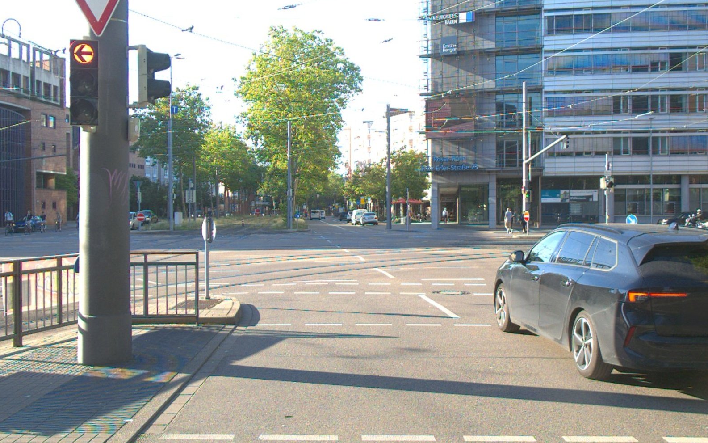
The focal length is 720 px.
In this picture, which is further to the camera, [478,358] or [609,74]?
[609,74]

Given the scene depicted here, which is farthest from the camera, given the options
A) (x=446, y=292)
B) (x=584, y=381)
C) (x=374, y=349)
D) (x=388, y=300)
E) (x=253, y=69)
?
(x=253, y=69)

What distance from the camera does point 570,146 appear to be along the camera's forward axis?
2359 inches

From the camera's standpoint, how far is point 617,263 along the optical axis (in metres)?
6.85

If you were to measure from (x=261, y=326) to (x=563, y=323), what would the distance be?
4.22 metres

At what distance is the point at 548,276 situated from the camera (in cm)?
796

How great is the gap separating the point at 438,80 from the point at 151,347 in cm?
5870

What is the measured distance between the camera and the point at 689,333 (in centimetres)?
584

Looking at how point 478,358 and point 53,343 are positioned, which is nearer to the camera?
point 478,358

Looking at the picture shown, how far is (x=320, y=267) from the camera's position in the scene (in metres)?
20.7

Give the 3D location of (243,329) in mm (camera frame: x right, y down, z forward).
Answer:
(-1504, 1390, 9829)

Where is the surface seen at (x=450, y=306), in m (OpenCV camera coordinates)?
(1.63, 1.36, 12.07)

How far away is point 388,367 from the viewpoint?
24.2 feet

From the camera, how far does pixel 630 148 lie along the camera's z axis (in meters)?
59.2

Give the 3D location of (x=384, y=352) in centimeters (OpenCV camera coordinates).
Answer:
(35, 140, 811)

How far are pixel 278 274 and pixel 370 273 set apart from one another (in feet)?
7.74

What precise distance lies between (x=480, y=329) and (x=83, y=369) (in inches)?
197

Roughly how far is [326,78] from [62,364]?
63108mm

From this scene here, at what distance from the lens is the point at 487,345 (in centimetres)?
848

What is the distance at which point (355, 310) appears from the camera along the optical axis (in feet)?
37.8

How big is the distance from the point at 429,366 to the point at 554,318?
152 centimetres

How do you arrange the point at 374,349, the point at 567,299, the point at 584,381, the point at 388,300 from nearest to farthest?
the point at 584,381 → the point at 567,299 → the point at 374,349 → the point at 388,300

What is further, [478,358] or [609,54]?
[609,54]
